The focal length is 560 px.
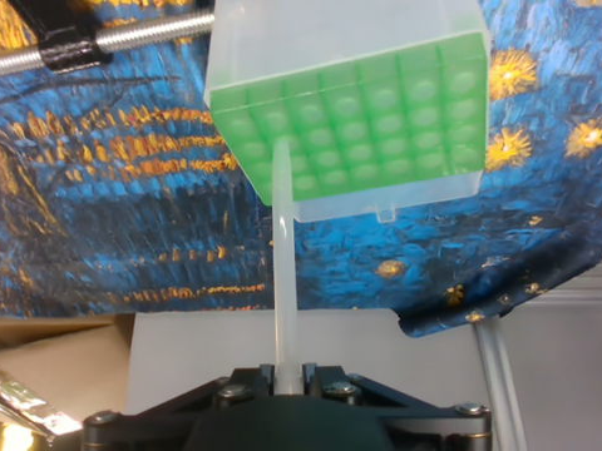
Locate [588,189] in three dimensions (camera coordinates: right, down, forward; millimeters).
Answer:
(285, -35, 565)

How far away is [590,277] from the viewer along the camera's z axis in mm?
754

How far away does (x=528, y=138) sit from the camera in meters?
0.49

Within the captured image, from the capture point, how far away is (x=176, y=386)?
83.8 cm

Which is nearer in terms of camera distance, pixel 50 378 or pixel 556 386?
pixel 556 386

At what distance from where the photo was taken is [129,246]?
0.64m

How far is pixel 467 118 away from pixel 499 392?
54.0 cm

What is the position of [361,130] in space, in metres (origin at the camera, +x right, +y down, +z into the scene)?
(0.029, -0.045, 0.266)

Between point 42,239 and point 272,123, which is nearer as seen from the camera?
point 272,123

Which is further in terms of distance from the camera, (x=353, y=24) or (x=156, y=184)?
(x=156, y=184)

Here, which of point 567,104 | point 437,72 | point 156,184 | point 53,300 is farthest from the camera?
point 53,300

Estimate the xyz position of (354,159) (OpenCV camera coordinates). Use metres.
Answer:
(0.027, -0.033, 0.285)

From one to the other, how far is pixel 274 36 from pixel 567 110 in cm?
30.5

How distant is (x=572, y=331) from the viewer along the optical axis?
805 mm

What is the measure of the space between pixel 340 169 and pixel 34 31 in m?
0.22

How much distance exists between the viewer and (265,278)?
0.73 metres

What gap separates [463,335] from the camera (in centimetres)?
77.7

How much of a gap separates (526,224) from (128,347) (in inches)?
36.47

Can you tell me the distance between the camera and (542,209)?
59.6cm

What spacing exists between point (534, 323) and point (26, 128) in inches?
27.14

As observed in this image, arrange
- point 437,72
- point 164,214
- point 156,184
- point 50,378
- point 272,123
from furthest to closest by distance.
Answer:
point 50,378 → point 164,214 → point 156,184 → point 272,123 → point 437,72

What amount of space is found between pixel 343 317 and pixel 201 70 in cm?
51.2

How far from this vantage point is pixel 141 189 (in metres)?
0.54
